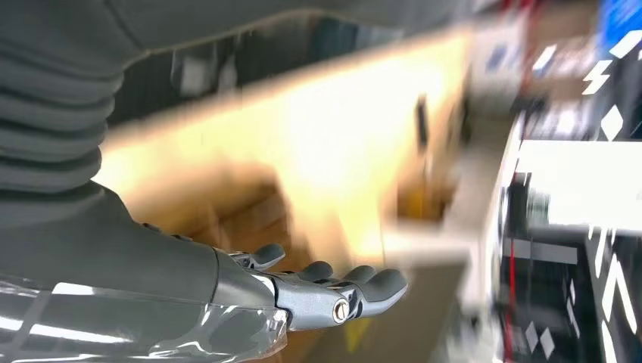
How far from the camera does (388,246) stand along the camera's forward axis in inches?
31.56
